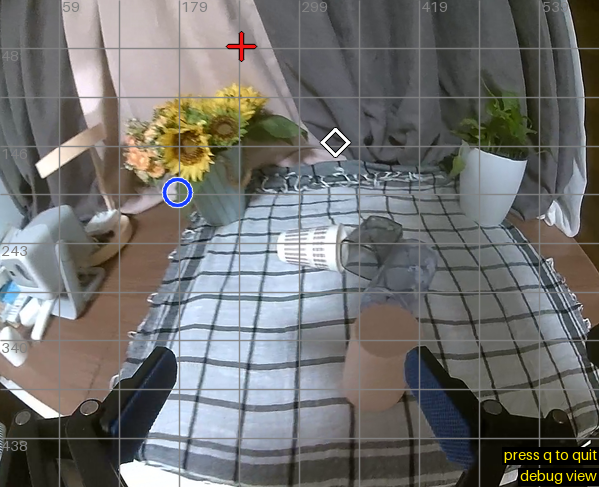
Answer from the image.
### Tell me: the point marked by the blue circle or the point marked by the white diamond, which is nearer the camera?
The point marked by the blue circle

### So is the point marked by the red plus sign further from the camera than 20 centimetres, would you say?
Yes

